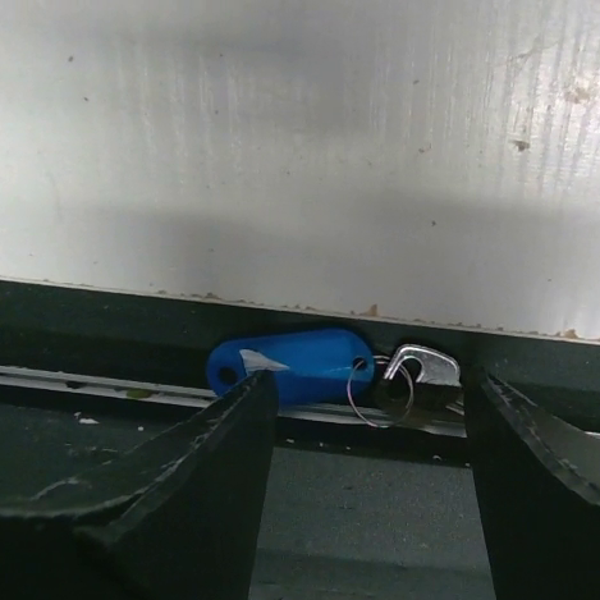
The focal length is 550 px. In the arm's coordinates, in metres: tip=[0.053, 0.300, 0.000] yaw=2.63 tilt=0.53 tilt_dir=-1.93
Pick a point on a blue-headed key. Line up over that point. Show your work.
Blue-headed key: at (293, 361)
Where the gripper would land: (369, 377)
Gap right in the image: about -0.018 m
Gap up in the image: about 0.009 m
Image right, in the arm's axes = (cos(yaw), sin(yaw)) = (cos(2.63), sin(2.63)) = (-0.872, 0.490)
Image up, in the arm's axes = (-sin(yaw), cos(yaw)) = (-0.490, -0.872)
Move = gap right * image right + gap up * image up = -0.018 * (-0.872, 0.490) + 0.009 * (-0.490, -0.872) = (0.011, -0.017) m
Target = tip + move = (0.053, 0.300) + (0.011, -0.017) = (0.064, 0.283) m
Length of the move = sqrt(0.011^2 + (-0.017)^2) = 0.02025 m
Lined up to begin with (within 0.02 m)? 0.02025 >= 0.02, so no
